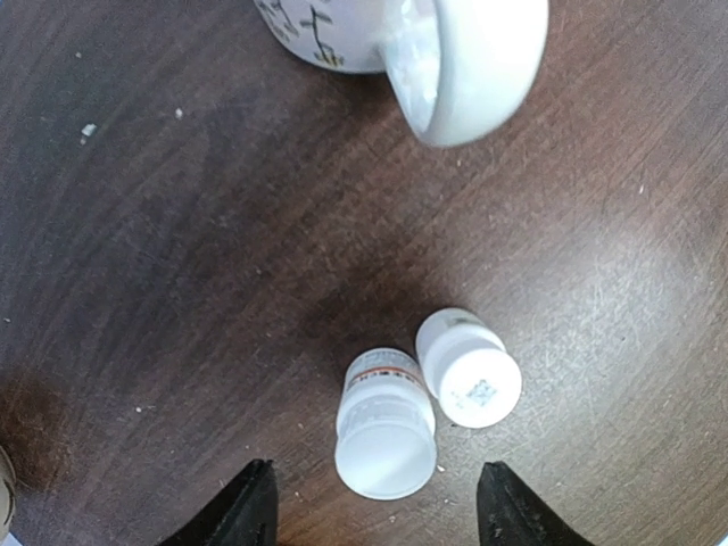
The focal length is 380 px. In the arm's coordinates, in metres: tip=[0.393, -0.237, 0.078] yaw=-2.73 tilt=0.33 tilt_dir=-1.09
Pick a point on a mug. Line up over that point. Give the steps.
Mug: pixel (455, 58)
Spot straight below the gripper: (379, 468)
Gap right in the picture ~ 0.012 m
Gap up in the picture ~ 0.091 m
Picture right, in the arm's axes = (cos(yaw), sin(yaw)) = (cos(-2.73), sin(-2.73)) = (-0.916, -0.400)
Picture up, in the arm's axes = (-sin(yaw), cos(yaw)) = (0.400, -0.916)
Move = gap right * picture right + gap up * picture up = 0.012 * (-0.916, -0.400) + 0.091 * (0.400, -0.916) = (0.025, -0.088) m
Goal = tip + move = (0.393, -0.237) + (0.025, -0.088) = (0.418, -0.325) m
Distance to move = sqrt(0.025**2 + (-0.088)**2) = 0.091 m
Lined up already (within 0.02 m)? 0.091 >= 0.02, so no
